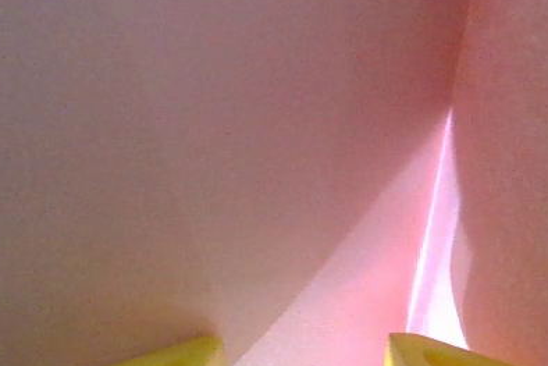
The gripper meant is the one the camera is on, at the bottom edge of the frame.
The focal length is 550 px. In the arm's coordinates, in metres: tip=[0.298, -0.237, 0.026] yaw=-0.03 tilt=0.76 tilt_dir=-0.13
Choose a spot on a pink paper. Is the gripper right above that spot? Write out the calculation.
Pink paper: pixel (123, 103)
Going straight down, the gripper lands at: (290, 354)
Error right in the picture ~ -0.018 m
Error up in the picture ~ 0.050 m
Picture right, in the arm's axes = (cos(yaw), sin(yaw)) = (cos(-0.03), sin(-0.03)) = (1.000, -0.030)
Picture up, in the arm's axes = (-sin(yaw), cos(yaw)) = (0.030, 1.000)
Move = error right * picture right + error up * picture up = -0.018 * (1.000, -0.030) + 0.050 * (0.030, 1.000) = (-0.016, 0.051) m
New position = tip + move = (0.298, -0.237) + (-0.016, 0.051) = (0.282, -0.186) m
Distance to move = sqrt((-0.016)**2 + 0.051**2) = 0.053 m
Lined up (within 0.02 m)? 0.053 >= 0.02, so no
